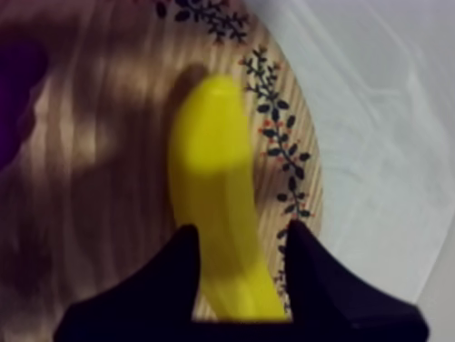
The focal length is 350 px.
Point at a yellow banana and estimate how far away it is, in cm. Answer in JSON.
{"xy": [210, 144], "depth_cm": 15.1}
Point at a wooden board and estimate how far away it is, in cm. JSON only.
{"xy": [70, 225], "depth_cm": 14.0}
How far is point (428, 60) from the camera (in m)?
0.265
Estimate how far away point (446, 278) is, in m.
0.364
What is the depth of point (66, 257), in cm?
14.1
